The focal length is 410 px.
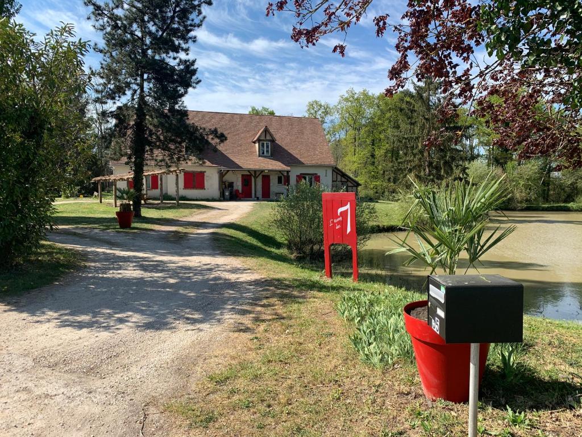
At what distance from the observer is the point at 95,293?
688 cm

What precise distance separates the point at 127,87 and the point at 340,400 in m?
15.1

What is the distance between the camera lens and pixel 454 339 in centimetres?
253

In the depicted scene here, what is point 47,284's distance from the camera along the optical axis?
725 centimetres

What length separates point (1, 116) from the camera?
22.6 ft

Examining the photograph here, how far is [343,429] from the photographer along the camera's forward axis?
10.4 feet

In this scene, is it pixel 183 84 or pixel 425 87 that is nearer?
pixel 183 84

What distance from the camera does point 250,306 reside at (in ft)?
21.0

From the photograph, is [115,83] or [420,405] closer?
[420,405]

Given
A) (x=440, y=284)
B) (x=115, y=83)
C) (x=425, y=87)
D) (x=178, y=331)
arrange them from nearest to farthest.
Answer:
(x=440, y=284) < (x=178, y=331) < (x=115, y=83) < (x=425, y=87)

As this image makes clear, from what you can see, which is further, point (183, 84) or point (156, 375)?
point (183, 84)

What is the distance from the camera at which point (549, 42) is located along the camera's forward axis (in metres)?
3.45

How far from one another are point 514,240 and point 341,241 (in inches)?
657

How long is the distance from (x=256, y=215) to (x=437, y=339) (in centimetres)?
1782

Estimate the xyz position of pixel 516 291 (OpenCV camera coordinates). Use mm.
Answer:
(1410, 452, 2533)

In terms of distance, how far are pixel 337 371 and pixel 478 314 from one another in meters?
2.00

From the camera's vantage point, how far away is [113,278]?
7.89 m

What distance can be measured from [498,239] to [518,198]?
42.3 m

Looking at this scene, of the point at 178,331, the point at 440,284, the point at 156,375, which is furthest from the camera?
the point at 178,331

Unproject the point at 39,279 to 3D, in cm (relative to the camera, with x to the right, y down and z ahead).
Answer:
(-459, 111, 741)

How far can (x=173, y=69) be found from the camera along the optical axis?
51.7ft

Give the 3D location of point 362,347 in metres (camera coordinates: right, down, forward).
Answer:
(0.79, 1.44, 4.52)

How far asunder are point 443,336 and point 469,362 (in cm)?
102
